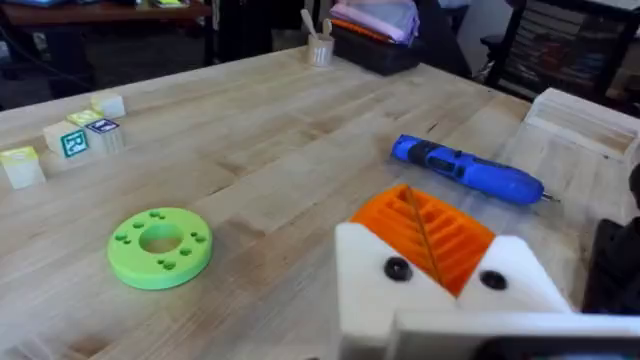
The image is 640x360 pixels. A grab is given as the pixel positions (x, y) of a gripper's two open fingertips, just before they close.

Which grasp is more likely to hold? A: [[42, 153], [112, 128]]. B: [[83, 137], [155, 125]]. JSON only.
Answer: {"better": "A", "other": "finger_hits_object"}

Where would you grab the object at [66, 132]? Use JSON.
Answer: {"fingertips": [[43, 148], [124, 136]]}

